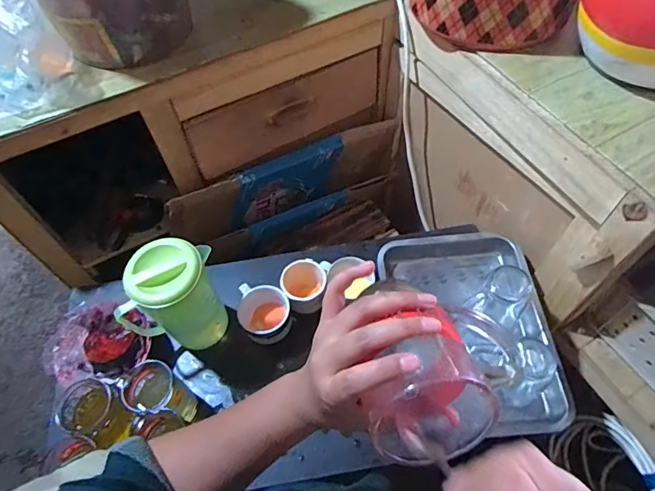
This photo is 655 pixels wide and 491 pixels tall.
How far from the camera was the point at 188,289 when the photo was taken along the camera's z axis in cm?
63.8

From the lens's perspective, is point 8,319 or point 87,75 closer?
point 87,75

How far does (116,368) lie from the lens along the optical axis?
751 millimetres

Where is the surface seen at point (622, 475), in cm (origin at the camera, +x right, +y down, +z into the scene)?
(60.9, 47.5, 93.6)

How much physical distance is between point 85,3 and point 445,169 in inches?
28.88

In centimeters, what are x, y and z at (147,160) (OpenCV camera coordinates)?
(-40.5, -19.2, 102.1)

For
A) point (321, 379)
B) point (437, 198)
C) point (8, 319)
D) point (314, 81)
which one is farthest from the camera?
point (8, 319)

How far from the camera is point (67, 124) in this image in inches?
27.75

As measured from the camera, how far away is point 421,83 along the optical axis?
0.872 metres

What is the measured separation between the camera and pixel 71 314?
765mm

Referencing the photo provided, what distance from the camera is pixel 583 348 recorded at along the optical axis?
802mm

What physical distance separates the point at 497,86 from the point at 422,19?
0.174 meters

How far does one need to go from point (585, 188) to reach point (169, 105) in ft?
2.168

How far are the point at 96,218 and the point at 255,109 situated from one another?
441mm

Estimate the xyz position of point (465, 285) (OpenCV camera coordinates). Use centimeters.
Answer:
(26.0, 7.5, 85.2)

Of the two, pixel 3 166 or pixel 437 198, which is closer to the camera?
pixel 3 166

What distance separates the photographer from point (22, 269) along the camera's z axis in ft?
6.271

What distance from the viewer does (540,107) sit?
25.54 inches

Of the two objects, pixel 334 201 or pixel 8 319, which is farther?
pixel 8 319

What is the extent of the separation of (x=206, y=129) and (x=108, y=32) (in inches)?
8.41

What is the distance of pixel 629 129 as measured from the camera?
618 mm

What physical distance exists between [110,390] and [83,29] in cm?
53.9

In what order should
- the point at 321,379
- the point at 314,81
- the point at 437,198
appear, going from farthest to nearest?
1. the point at 437,198
2. the point at 314,81
3. the point at 321,379
